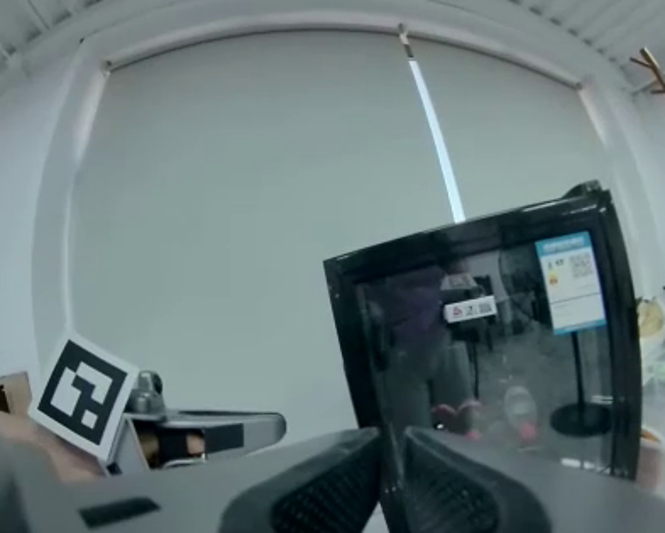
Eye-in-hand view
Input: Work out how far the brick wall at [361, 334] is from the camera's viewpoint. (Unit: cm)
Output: Brick wall not visible.
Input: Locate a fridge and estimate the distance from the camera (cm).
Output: [494, 337], 24.6 cm
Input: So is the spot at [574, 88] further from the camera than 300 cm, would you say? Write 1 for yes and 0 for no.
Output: 0
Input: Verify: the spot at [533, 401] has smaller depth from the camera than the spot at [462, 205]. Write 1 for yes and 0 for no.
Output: 1
